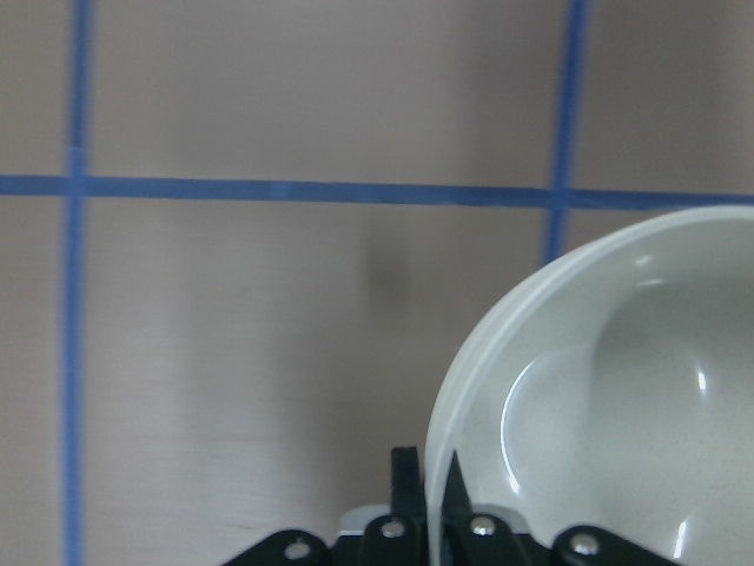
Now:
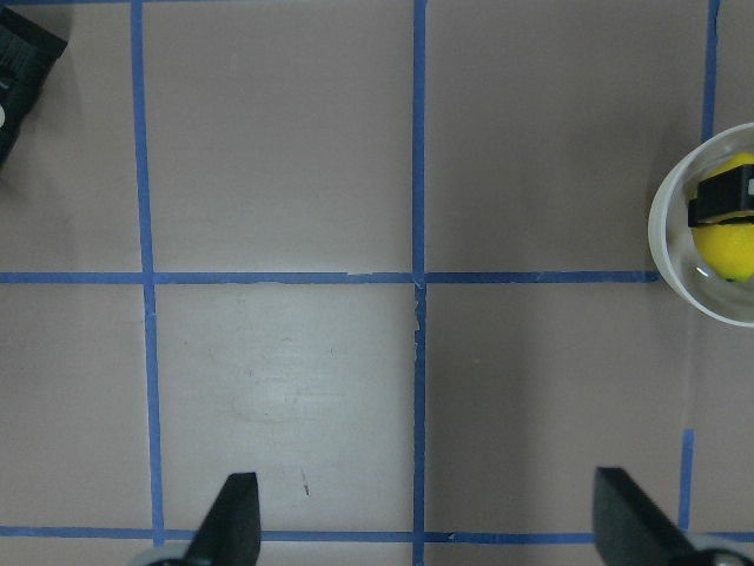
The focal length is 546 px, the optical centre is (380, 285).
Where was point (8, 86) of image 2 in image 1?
out of view
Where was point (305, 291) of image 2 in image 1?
out of view
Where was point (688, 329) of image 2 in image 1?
out of view
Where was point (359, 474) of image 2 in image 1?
out of view
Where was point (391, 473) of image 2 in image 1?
out of view
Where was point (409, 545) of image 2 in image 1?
out of view
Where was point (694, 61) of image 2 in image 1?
out of view
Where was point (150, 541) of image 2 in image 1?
out of view
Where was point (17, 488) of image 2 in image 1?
out of view
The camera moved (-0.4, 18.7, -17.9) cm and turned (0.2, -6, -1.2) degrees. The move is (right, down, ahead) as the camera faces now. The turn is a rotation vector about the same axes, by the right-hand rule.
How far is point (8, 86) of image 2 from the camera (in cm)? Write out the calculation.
In image 1: out of view, so can't triangulate
Depth ≈ 44.2 cm
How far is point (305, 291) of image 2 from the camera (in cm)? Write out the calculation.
In image 1: out of view, so can't triangulate
Depth ≈ 48.2 cm
